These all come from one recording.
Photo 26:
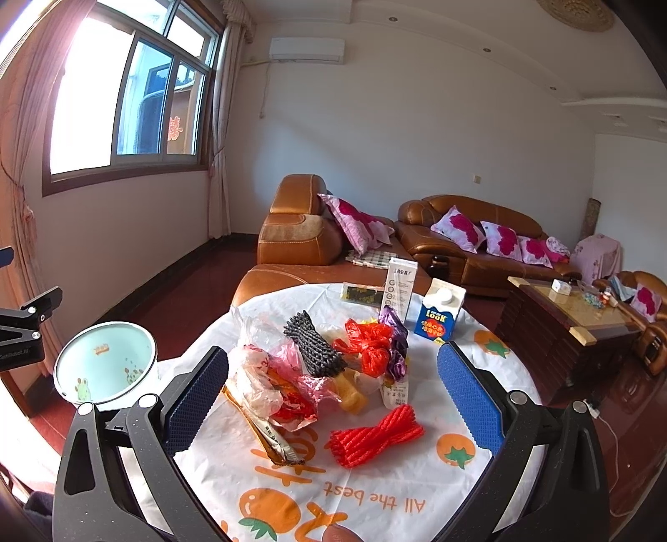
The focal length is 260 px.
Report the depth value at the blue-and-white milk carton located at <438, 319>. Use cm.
About 46 centimetres
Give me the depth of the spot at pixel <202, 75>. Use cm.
About 175 centimetres
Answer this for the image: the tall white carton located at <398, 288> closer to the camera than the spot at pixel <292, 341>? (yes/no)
No
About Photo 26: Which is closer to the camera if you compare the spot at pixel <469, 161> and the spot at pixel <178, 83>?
The spot at pixel <178, 83>
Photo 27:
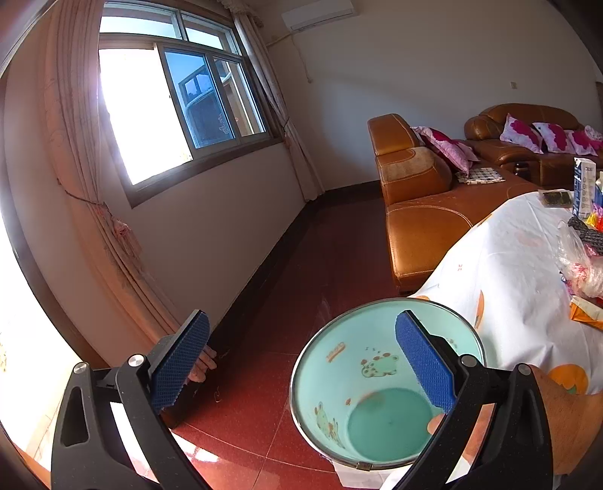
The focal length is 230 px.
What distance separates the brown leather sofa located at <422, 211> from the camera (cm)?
About 94 centimetres
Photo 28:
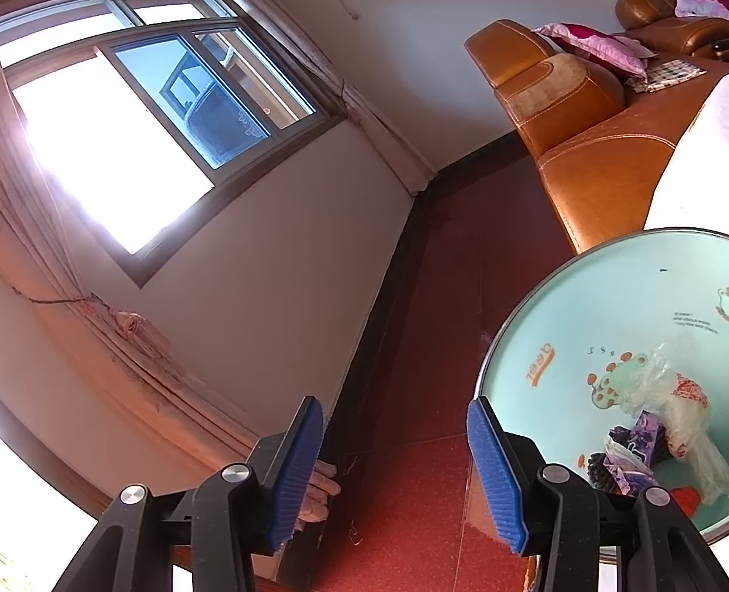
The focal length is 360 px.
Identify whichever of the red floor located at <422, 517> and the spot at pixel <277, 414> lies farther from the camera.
The spot at pixel <277, 414>
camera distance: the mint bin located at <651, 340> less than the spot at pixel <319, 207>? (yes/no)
Yes
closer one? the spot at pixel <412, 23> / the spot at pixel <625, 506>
The spot at pixel <625, 506>
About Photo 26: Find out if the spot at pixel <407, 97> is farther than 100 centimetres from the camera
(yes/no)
Yes
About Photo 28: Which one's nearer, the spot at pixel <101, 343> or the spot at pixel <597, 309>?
The spot at pixel <597, 309>
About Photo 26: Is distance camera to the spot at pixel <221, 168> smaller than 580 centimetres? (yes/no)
Yes
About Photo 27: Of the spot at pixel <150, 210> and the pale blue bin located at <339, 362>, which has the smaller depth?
The pale blue bin located at <339, 362>
